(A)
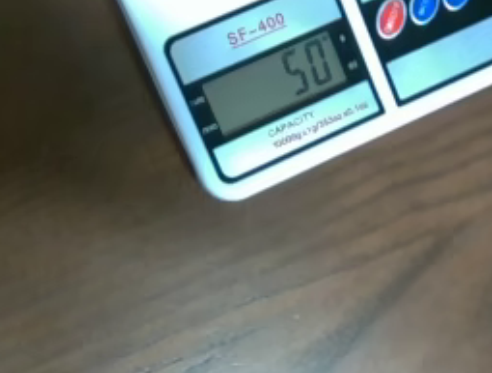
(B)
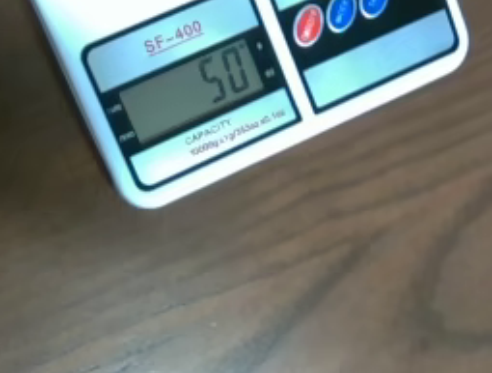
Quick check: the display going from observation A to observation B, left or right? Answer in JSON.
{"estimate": "left"}

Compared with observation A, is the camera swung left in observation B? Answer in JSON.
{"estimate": "no"}

